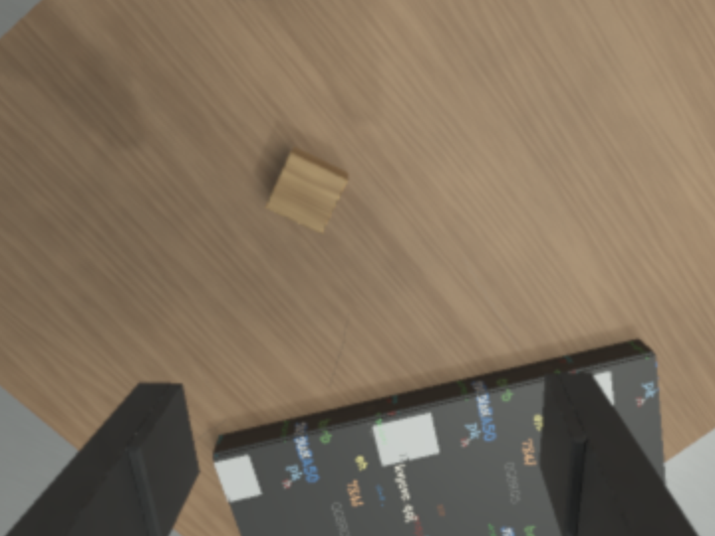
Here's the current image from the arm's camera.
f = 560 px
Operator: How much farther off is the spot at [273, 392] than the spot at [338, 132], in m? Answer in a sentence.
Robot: Behind the spot at [338, 132], at a greater camera distance, sits the spot at [273, 392], by 0.03 m.
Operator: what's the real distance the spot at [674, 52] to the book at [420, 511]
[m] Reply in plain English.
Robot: Straight-line distance, the spot at [674, 52] to the book at [420, 511]: 0.20 m.
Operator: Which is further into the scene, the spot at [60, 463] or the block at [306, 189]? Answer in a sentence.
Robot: Of the spot at [60, 463] and the block at [306, 189], the one with the larger depth is the spot at [60, 463].
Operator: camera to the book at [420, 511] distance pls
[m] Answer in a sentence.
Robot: In camera coordinates, the book at [420, 511] has a depth of 0.23 m.
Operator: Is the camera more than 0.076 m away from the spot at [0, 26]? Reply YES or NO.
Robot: YES
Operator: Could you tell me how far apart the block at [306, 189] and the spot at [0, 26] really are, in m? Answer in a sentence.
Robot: Taking depth into account, the block at [306, 189] and the spot at [0, 26] are 0.11 m apart.
